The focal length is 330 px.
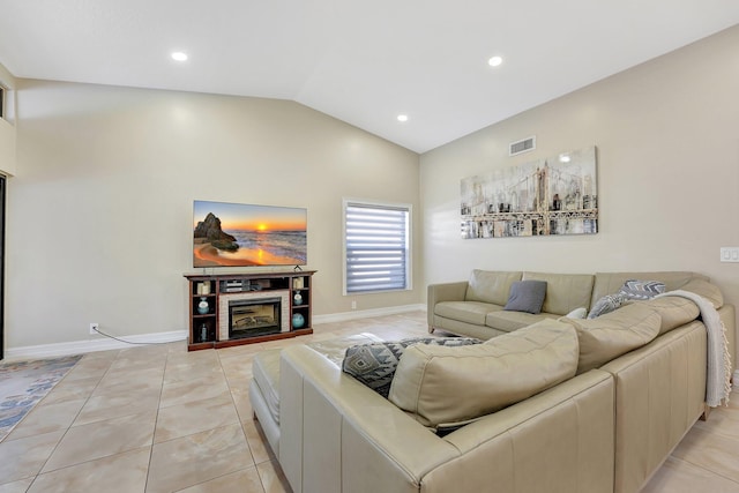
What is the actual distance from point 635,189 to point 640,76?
3.66 feet

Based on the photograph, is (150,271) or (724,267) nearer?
(724,267)

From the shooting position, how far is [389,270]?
582cm

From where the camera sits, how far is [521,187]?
429cm

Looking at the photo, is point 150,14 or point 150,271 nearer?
point 150,14

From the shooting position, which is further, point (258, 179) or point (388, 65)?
point (258, 179)

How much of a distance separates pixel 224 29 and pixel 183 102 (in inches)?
60.9

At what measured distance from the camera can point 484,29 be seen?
9.83ft

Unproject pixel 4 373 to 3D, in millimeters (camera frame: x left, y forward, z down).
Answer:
(3430, 3068, 1192)

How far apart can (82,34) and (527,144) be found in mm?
4888

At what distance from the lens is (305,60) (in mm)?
3783

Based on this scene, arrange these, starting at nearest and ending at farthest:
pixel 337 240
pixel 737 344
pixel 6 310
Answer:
pixel 737 344, pixel 6 310, pixel 337 240

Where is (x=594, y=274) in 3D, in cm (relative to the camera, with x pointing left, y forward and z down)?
(-244, 356, 30)

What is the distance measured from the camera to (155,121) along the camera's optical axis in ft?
13.4

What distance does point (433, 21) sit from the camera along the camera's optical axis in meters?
2.99

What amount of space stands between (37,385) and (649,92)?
20.4ft

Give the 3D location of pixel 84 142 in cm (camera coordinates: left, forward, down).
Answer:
(329, 378, -120)

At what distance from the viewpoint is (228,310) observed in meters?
4.03

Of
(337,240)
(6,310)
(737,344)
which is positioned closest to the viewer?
(737,344)

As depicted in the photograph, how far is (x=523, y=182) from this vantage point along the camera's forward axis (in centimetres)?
426

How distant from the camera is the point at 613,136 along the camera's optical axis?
3447mm

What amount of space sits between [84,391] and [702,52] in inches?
237

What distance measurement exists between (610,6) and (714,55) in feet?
3.63
